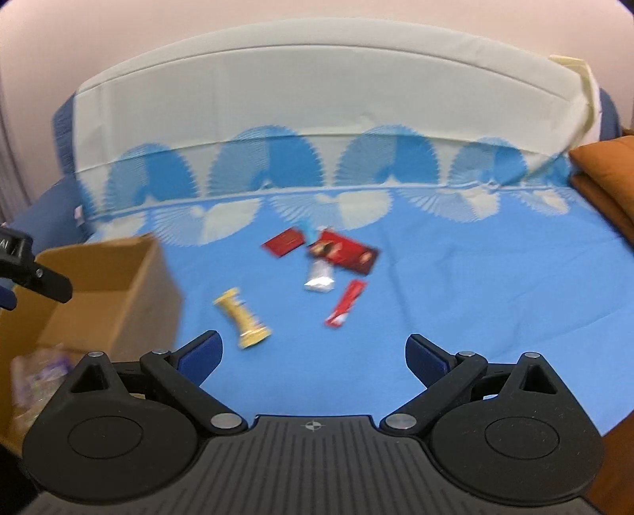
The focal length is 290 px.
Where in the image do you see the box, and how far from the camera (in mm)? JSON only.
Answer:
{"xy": [111, 285], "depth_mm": 427}

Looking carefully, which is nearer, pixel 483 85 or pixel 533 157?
pixel 483 85

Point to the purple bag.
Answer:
(36, 376)

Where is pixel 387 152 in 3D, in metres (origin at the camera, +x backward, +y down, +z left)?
(-0.650, -0.267, -0.171)

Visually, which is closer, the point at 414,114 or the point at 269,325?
the point at 269,325

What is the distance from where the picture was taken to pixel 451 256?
1.611 feet

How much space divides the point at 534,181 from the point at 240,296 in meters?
0.863

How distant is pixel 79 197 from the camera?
1.873ft

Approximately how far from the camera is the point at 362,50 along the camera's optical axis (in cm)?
53.1

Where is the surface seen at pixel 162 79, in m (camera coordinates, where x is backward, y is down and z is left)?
(-0.511, -0.422, 0.344)

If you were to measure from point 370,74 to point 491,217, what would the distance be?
1.380ft

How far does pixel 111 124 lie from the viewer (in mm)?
532

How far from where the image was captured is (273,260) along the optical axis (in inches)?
20.15

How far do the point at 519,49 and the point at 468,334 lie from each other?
0.812 m

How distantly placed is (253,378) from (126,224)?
1.813 feet

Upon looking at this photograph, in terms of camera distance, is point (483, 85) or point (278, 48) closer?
point (278, 48)

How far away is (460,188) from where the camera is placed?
2.205ft

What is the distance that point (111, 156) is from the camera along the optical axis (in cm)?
56.6

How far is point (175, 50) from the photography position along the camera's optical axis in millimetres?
488
